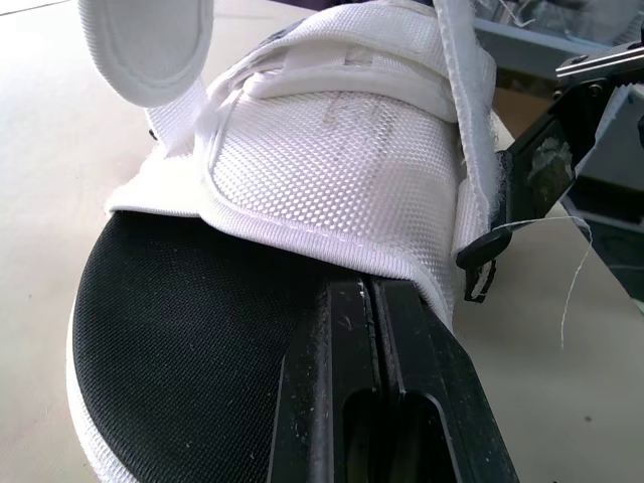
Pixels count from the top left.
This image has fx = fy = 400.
### How far away from the viewer does pixel (473, 203) sit? Roughly is fine. Use a full sentence.
From the viewpoint of this photo, pixel (473, 203) is 94 millimetres away.

### Of the two, pixel (356, 43) and pixel (67, 185), which one is farther back? Use a full sentence.
Of pixel (356, 43) and pixel (67, 185), the one sitting further away is pixel (67, 185).

### Find the depth of pixel (421, 340). Roughly is fine. Tell me briefly.
The picture puts pixel (421, 340) at a depth of 61 millimetres.

### So is pixel (405, 175) further from the camera than 200 millimetres, would you say? Yes or no?
no

### How far away from the viewer does pixel (122, 331) sit? Roughly is fine. Tell me briefly.
Pixel (122, 331) has a depth from the camera of 89 millimetres.

